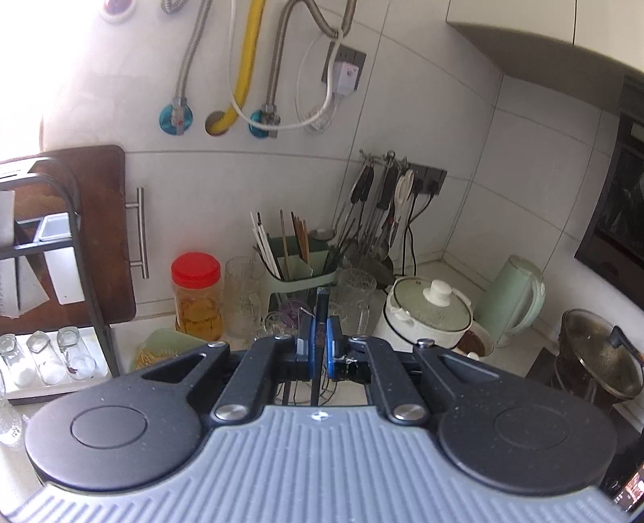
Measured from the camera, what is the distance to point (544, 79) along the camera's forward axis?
0.642 meters

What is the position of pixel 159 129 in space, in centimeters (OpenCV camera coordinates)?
(-25.8, -19.8, 40.5)

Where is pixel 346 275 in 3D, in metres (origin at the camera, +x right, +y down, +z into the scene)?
(0.052, 0.047, 0.621)

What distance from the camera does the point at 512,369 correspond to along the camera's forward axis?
66.8 centimetres

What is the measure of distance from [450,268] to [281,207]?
0.810 m

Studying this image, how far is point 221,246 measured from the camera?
0.586 metres

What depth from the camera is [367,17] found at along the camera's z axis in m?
0.482

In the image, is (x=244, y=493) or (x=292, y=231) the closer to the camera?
(x=244, y=493)

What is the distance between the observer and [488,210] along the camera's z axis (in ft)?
3.256

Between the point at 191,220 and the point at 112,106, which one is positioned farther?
the point at 191,220

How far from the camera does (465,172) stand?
38.25 inches

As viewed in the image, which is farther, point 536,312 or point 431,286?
point 536,312

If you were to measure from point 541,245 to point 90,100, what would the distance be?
1.242 metres

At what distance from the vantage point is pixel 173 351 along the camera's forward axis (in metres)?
0.467

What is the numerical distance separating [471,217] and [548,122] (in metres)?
0.485

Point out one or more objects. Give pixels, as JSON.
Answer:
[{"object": "black stick", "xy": [320, 317]}]

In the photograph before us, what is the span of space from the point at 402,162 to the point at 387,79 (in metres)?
0.199

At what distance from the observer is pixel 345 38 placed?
0.488 m
